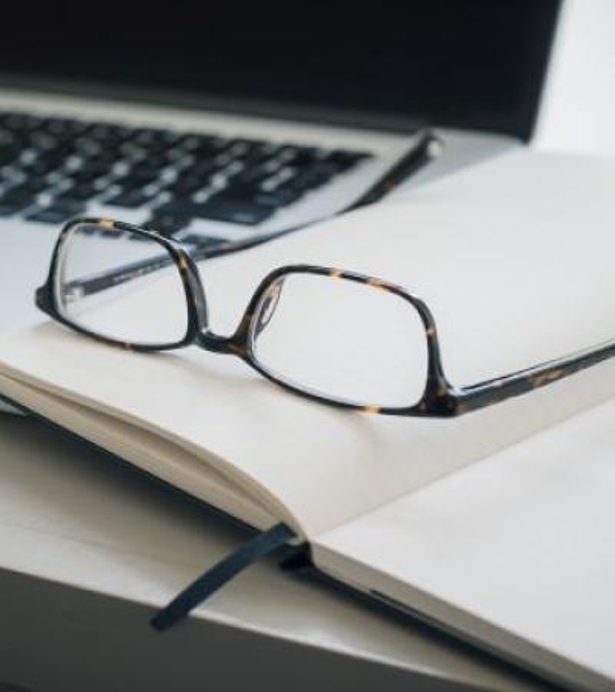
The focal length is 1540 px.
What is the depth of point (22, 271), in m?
0.423
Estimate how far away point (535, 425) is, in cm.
35.7
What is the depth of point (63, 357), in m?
0.363
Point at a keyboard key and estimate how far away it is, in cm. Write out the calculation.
Position in the image: (220, 211)
Endpoints: (159, 208), (272, 212)
Apparent span = √((272 - 159)² + (212 - 208)²) = 113 px
Actual span ≈ 3.5 cm
Depth = focal length × actual span / apparent span = 1540 × 3.5 / 113 = 47.7 cm
